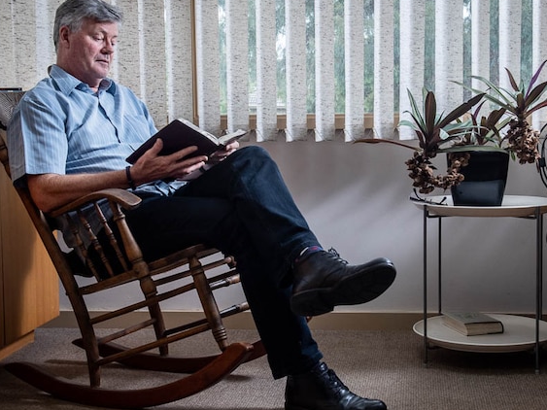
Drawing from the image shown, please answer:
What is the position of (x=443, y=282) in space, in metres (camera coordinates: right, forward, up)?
(0.62, 2.70, -0.28)

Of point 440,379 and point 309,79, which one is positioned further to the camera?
point 309,79

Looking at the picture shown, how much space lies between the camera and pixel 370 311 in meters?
2.75

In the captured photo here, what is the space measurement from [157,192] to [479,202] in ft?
3.15

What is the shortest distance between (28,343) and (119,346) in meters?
0.40

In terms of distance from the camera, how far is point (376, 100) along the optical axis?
261 centimetres

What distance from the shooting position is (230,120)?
105 inches

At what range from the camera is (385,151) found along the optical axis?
2687mm

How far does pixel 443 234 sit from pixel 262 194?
3.53 feet

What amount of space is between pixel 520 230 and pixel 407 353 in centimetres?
64

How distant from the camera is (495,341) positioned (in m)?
2.20

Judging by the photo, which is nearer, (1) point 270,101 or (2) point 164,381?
(2) point 164,381

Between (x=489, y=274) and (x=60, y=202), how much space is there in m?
1.53

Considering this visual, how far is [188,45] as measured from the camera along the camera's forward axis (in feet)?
8.80

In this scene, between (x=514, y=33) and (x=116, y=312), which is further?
(x=514, y=33)

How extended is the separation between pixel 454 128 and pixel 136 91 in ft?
3.76

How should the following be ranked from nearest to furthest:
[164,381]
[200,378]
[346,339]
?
1. [200,378]
2. [164,381]
3. [346,339]

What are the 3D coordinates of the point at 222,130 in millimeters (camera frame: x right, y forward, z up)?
(-184, 2718, 272)

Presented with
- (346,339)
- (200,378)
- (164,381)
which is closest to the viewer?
(200,378)

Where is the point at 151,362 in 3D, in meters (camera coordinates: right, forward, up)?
(-0.37, 2.31, -0.48)

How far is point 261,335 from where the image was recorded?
1.89 m

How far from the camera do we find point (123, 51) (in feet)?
8.79

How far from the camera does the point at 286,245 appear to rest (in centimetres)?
176
